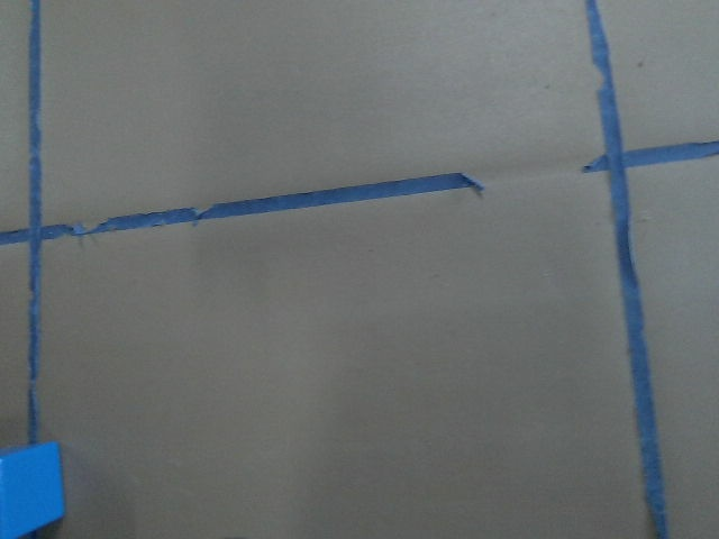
The nearer to the camera, of the spot at pixel (434,348) and the spot at pixel (96,199), is the spot at pixel (434,348).
As the crow flies, the spot at pixel (434,348) to the spot at pixel (96,199) is 0.26 m.
The estimated distance from the spot at pixel (439,216) to the spot at pixel (492,87) is 0.09 m.
The actual distance between the spot at pixel (235,345) and the spot at pixel (375,309) is close to 0.10 m.
